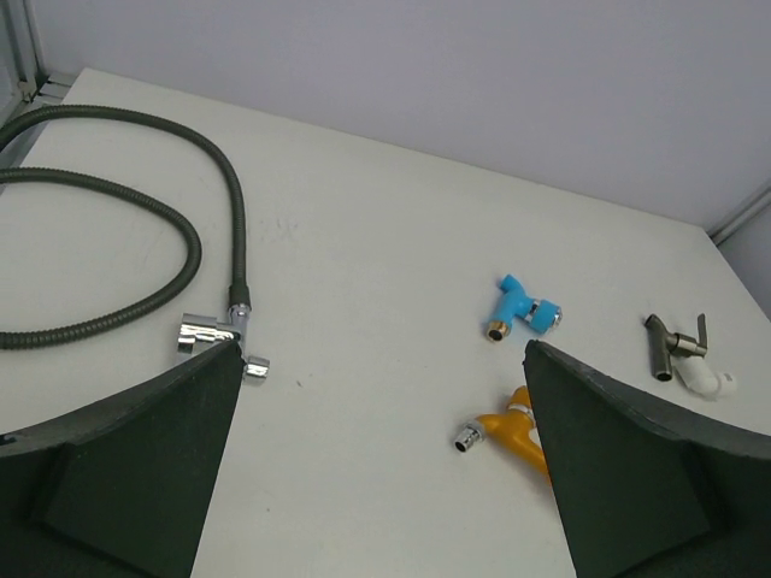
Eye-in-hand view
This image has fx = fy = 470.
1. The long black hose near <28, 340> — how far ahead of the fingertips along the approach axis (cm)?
approx. 12.2 centimeters
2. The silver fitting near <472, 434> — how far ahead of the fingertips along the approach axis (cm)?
approx. 9.7 centimeters
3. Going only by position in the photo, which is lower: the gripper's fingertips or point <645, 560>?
point <645, 560>
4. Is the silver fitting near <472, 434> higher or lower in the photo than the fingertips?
lower
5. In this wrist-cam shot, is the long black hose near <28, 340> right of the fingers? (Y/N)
N
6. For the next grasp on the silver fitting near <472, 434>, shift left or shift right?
right
